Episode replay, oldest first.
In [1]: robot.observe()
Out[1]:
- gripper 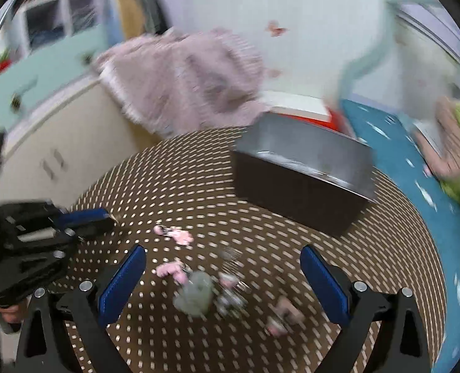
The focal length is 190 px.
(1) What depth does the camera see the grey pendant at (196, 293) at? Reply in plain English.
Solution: Looks like 14.6 cm.
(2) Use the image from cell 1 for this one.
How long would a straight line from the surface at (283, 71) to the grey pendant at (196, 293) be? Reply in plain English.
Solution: Just about 143.2 cm.
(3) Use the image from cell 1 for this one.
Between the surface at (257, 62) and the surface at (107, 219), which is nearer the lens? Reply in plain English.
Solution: Going with the surface at (107, 219).
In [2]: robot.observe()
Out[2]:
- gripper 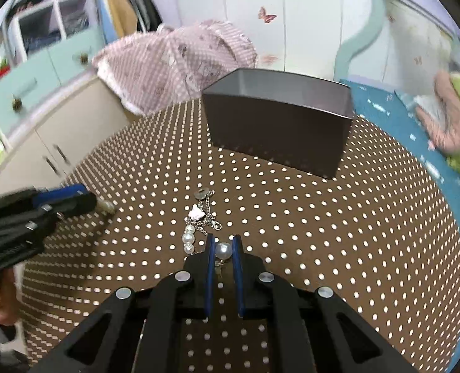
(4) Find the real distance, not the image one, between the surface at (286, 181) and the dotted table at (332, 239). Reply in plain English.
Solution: Looks like 6.9 cm.
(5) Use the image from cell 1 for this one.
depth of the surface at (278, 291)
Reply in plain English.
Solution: 15.0 cm or so.
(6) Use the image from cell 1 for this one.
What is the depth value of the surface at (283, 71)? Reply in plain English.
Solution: I'd say 116.6 cm.
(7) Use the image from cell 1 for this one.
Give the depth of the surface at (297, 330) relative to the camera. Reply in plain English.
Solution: That's 12.3 cm.
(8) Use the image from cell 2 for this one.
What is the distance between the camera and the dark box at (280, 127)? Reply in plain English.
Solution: About 15.9 cm.
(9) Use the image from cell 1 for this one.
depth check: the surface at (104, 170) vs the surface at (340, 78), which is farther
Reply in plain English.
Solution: The surface at (340, 78) is farther.
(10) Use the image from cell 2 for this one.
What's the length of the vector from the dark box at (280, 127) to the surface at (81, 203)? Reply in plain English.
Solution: Somewhere around 18.2 cm.
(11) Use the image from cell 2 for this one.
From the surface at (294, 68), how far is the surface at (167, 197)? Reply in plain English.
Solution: Straight line: 142.6 cm.
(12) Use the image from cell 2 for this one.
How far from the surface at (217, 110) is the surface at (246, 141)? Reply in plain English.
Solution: About 4.3 cm apart.
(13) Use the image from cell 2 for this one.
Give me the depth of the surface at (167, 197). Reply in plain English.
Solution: Close to 17.7 cm.
